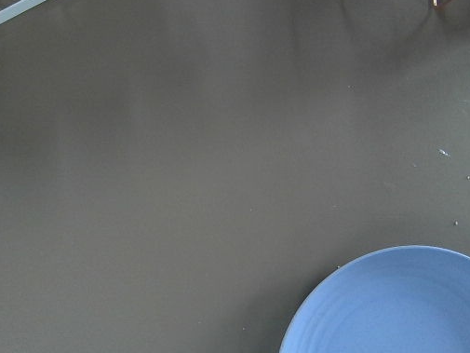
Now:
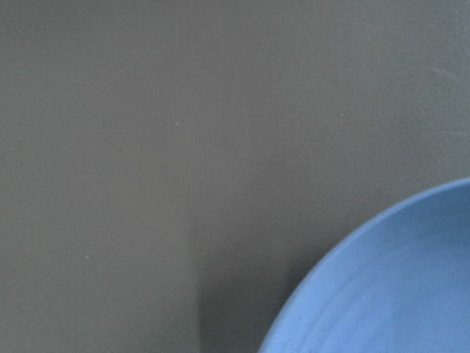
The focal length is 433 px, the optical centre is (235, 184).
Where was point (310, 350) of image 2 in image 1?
[313, 324]
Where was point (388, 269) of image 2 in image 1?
[353, 286]
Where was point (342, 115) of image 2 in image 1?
[334, 206]
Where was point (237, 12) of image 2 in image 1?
[282, 153]
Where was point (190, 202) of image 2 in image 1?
[256, 250]
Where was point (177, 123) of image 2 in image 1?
[250, 210]
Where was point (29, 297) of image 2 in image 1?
[178, 295]
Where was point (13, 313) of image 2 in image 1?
[171, 302]
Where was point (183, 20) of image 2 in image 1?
[254, 157]
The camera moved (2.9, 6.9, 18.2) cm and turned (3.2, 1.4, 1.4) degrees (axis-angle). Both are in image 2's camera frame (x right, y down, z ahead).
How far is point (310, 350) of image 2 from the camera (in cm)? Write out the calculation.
In image 1: (313, 324)
Lens distortion: small
Corrected for the turn = (313, 324) rotated by (-3.2, -1.4, -1.4) degrees = (307, 349)
Disparity in x = 307 − 310 = -3 px, too small to triangulate
Depth by eye ≈ 17.2 cm
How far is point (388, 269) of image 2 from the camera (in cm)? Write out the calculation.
In image 1: (353, 286)
Lens distortion: small
Corrected for the turn = (353, 286) rotated by (-3.2, -1.4, -1.4) degrees = (346, 308)
Disparity in x = 346 − 388 = -42 px
Pixels from centre = 346 − 235 = 111 px
Depth = (focal length × move right − pixels from centre × move ahead) / disparity = (433 × 2.9 − 111 × 18.2) / (-42) = (1255.7 − 2020.2) / (-42) = -764.5 / (-42) = 18.2 cm
